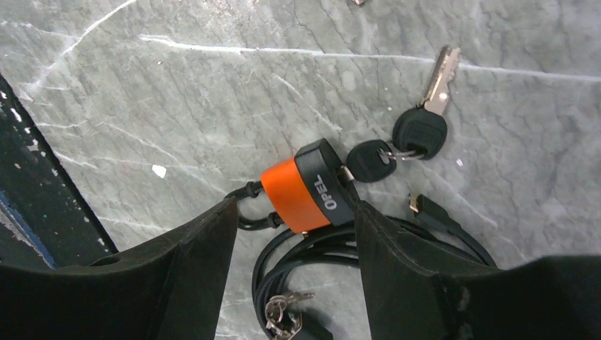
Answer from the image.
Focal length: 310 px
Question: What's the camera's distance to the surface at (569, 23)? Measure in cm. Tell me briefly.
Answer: Around 13.2 centimeters.

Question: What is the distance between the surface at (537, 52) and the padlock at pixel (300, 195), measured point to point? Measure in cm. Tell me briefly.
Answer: Close to 12.9 centimeters.

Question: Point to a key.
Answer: (422, 127)

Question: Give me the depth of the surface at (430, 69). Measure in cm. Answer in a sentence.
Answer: It's about 14.8 centimeters away.

